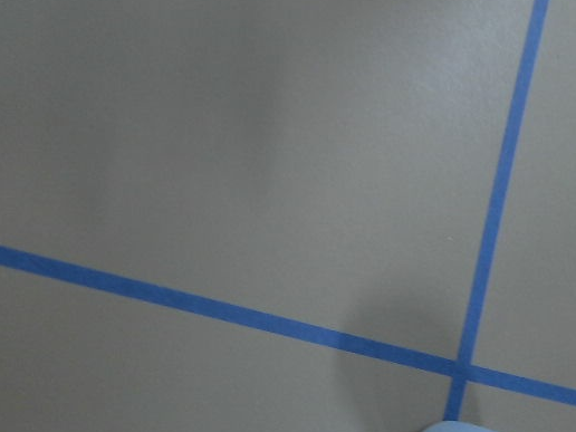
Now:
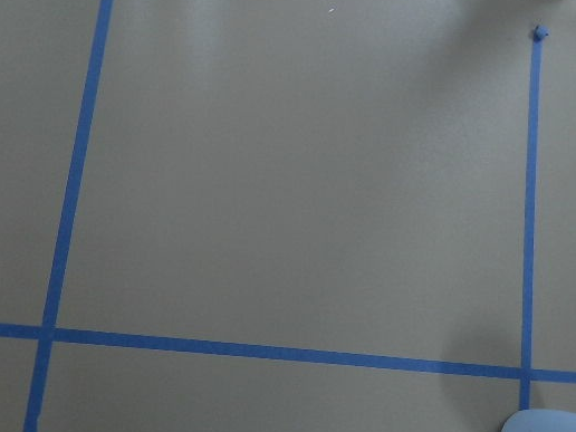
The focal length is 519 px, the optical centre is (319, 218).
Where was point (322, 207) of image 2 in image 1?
[203, 79]
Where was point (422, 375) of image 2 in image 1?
[310, 348]
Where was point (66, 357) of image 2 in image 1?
out of view
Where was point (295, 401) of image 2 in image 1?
[109, 354]
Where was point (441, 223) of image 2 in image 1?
[378, 137]
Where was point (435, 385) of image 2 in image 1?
[327, 365]
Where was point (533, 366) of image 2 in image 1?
[474, 361]
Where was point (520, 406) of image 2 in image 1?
[446, 415]
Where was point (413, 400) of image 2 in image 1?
[290, 381]
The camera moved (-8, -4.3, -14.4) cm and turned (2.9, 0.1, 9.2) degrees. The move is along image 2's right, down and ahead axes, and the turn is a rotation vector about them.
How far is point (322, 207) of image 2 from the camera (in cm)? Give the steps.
Same point in image 1: (203, 79)
Lens distortion: small
With the camera's turn undone = (203, 79) rotated by (-2.9, -0.1, -9.2) degrees = (185, 127)
Shift in x = 185 − 322 = -137 px
Pixels from centre = 185 − 319 = -134 px
Depth = (focal length × move right − pixels from centre × move ahead) ÷ shift = (519 × (-8) − (-134) × (-14.4)) ÷ (-137) = (-4152 − 1929.6) ÷ (-137) = -6081.6 ÷ (-137) = 44.4 cm
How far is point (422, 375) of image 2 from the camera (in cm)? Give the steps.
Same point in image 1: (310, 348)
Lens distortion: small
With the camera's turn undone = (310, 348) rotated by (-2.9, -0.1, -9.2) degrees = (332, 376)
Shift in x = 332 − 422 = -90 px
Pixels from centre = 332 − 319 = 13 px
Depth = (focal length × move right − pixels from centre × move ahead) ÷ shift = (519 × (-8) − 13 × (-14.4)) ÷ (-90) = (-4152 − (-187.2)) ÷ (-90) = -3964.8 ÷ (-90) = 44.1 cm
